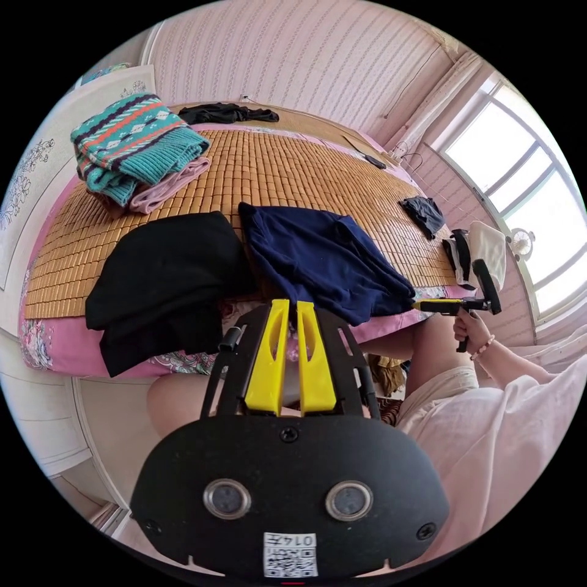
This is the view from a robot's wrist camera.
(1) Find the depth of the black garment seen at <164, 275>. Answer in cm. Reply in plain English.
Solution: Along the camera's viewing axis, the black garment seen at <164, 275> is 24.9 cm out.
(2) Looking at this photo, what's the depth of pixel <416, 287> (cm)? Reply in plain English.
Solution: From the lens, pixel <416, 287> is about 54.5 cm away.
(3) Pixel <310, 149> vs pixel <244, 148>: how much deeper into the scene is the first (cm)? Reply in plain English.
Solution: The additional distance from the camera to pixel <310, 149>, beyond pixel <244, 148>, is 16.6 cm.
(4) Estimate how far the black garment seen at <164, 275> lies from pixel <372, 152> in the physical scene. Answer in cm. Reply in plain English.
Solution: The distance from pixel <372, 152> to the black garment seen at <164, 275> is 179.8 cm.
